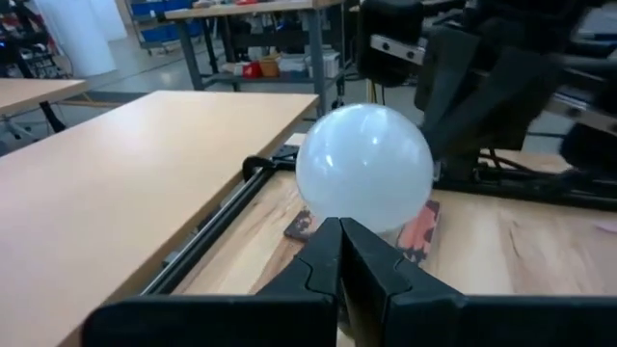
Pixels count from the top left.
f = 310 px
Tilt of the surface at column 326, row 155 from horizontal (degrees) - 44°
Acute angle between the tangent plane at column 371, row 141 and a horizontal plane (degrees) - 31°
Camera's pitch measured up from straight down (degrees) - 58°
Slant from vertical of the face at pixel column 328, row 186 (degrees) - 27°
